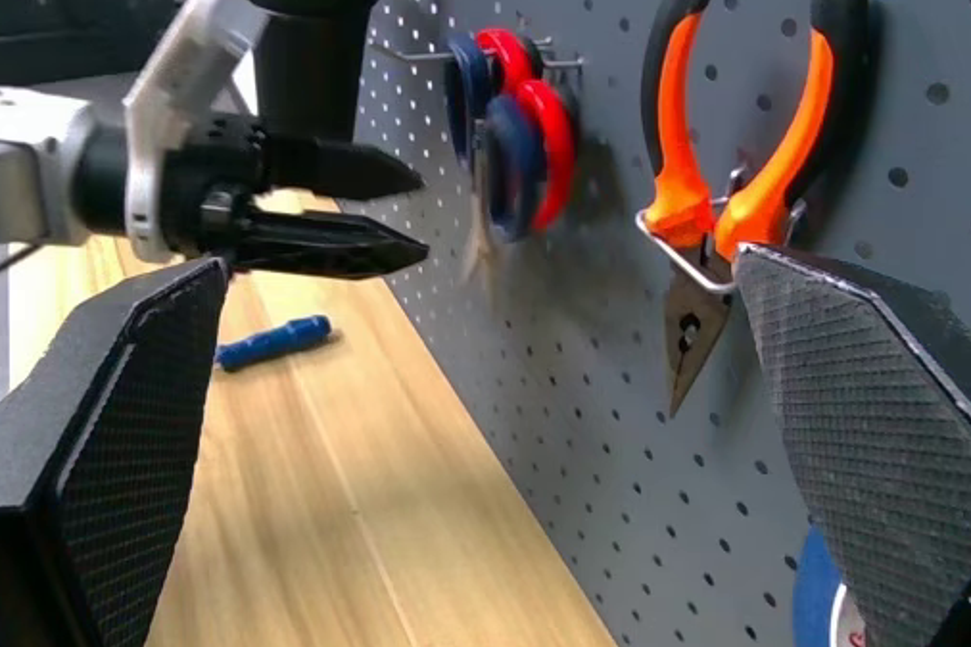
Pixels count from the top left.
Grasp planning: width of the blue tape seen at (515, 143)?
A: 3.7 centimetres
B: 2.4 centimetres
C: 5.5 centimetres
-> B: 2.4 centimetres
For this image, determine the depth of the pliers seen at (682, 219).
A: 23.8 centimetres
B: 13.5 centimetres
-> A: 23.8 centimetres
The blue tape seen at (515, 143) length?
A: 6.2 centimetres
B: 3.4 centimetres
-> A: 6.2 centimetres
